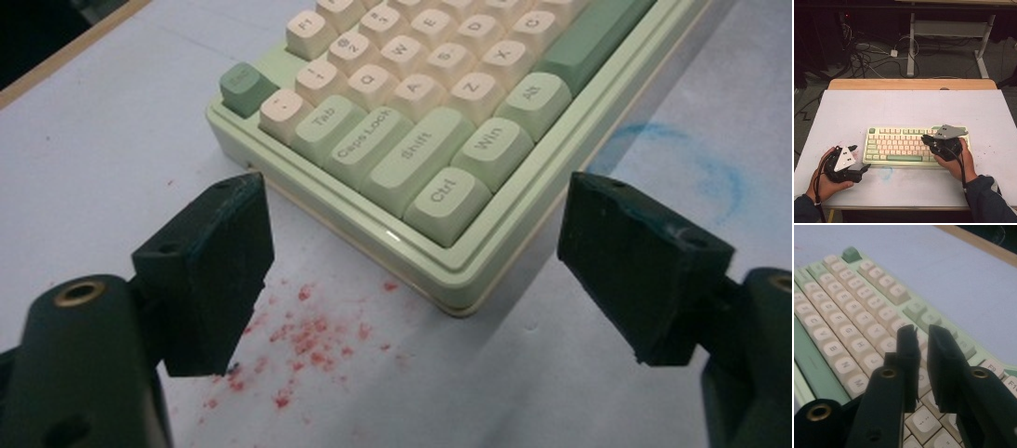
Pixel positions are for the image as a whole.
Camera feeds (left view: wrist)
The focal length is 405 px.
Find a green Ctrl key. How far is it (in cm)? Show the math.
Position in the image: (447, 198)
Endpoints: (423, 234), (472, 176)
Apparent span = √((472 - 423)² + (234 - 176)²) = 76 px
Real span ≈ 2.3 cm
Depth = focal length · real span / apparent span = 405 · 2.3 / 76 = 12.3 cm
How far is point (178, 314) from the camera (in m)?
0.072
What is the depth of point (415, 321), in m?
0.130
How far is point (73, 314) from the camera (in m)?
0.064
